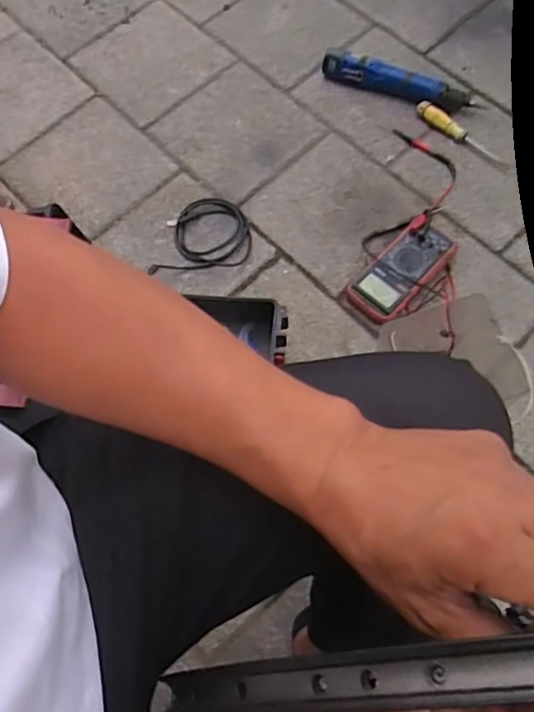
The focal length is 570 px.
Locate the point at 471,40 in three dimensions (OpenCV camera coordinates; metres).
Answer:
(0.392, -0.605, 1.095)

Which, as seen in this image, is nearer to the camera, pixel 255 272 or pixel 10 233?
pixel 10 233

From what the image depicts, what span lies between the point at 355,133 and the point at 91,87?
20.06 inches

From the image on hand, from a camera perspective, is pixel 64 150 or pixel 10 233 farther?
pixel 64 150

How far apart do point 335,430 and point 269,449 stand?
0.037m

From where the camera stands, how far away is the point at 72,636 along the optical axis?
302 millimetres

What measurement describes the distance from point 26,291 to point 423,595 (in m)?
0.234

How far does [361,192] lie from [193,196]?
11.61 inches

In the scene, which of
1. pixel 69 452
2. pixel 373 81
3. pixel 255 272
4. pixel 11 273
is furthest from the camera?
pixel 373 81

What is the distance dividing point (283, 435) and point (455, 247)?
722 millimetres

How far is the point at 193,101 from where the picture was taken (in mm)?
1078

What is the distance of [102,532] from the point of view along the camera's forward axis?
0.359 metres

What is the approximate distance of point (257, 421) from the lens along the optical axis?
0.942 ft

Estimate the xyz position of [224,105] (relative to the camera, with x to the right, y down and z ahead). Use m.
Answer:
(-0.080, -0.472, 1.076)

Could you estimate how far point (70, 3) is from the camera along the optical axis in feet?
3.862

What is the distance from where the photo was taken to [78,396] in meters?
0.293

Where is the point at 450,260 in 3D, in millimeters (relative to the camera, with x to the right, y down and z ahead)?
(293, -153, 915)

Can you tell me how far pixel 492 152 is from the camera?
100.1 cm

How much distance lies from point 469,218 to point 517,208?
78 mm

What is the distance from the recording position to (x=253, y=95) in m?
1.077

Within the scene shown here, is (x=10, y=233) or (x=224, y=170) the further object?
(x=224, y=170)

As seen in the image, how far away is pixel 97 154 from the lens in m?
1.030

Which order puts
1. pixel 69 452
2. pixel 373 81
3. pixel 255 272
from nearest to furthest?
pixel 69 452
pixel 255 272
pixel 373 81
